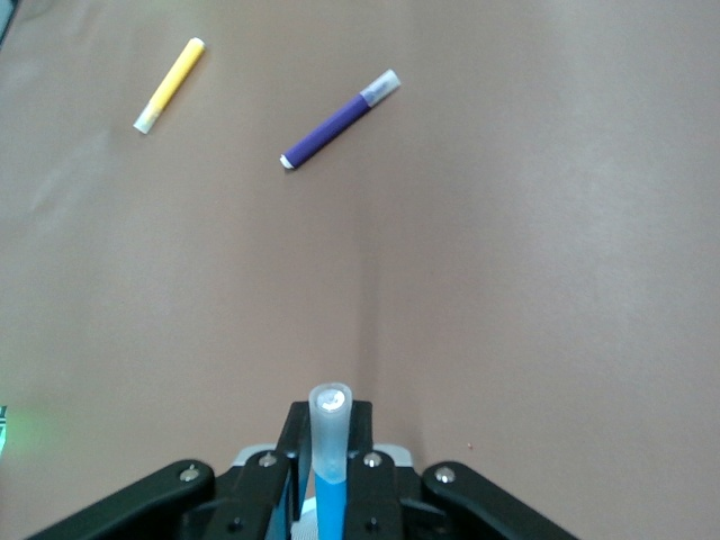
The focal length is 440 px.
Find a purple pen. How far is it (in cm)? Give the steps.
Position in the image: (339, 118)
Opposite edges: (283, 166), (397, 75)
Size in the image = sqrt((397 - 283)^2 + (166 - 75)^2) = 146 px
True size ≈ 13.4 cm
Depth = focal length * true size / size in the image = 440 * 13.4 / 146 = 40.4 cm
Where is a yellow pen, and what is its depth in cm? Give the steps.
Position in the image: (168, 84)
Opposite edges: (139, 131), (200, 39)
Size in the image = sqrt((200 - 139)^2 + (131 - 39)^2) = 110 px
True size ≈ 13.3 cm
Depth = focal length * true size / size in the image = 440 * 13.3 / 110 = 53.2 cm
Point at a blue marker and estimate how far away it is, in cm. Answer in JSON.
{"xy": [329, 457], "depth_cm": 15.2}
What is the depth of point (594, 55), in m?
0.337
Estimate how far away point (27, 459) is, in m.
0.436
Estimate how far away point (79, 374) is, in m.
0.444
